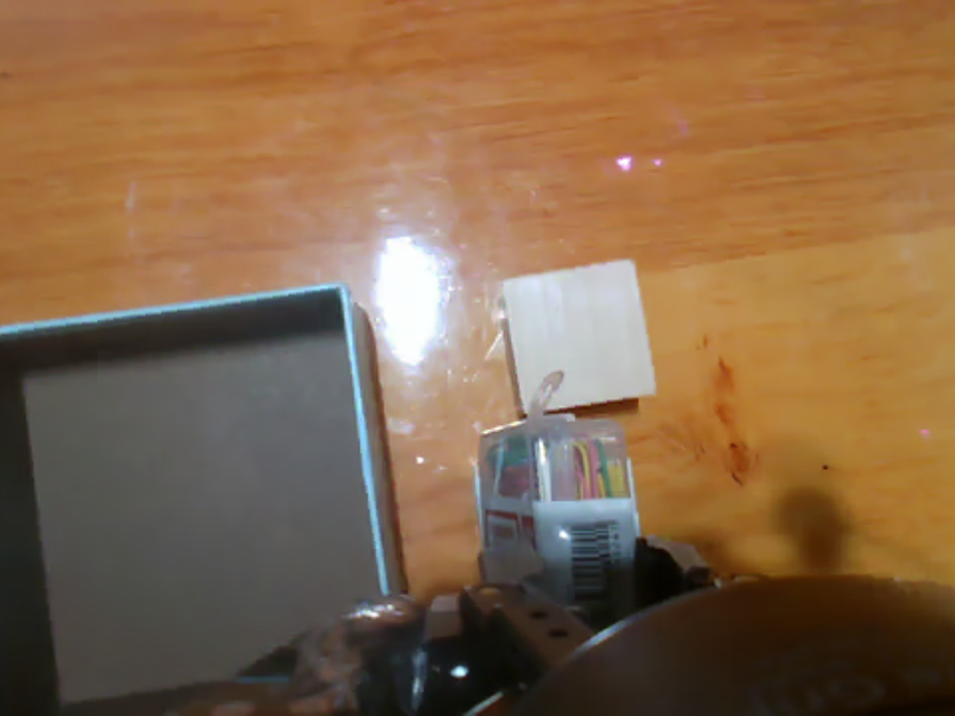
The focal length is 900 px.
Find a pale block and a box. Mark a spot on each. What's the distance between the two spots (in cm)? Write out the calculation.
Pale block: at (572, 309), depth ≈ 32.4 cm
Box: at (158, 436), depth ≈ 35.1 cm
Gap in the image plane ≈ 16.4 cm
Depth gap = 35.1 − 32.4 = 2.7 cm
Total distance = √(gap in the image plane² + depth gap²) = √(16.4² + 2.7²) = 16.6 cm
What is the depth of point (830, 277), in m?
0.373
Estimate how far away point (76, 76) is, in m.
0.368
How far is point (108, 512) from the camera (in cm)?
34.8
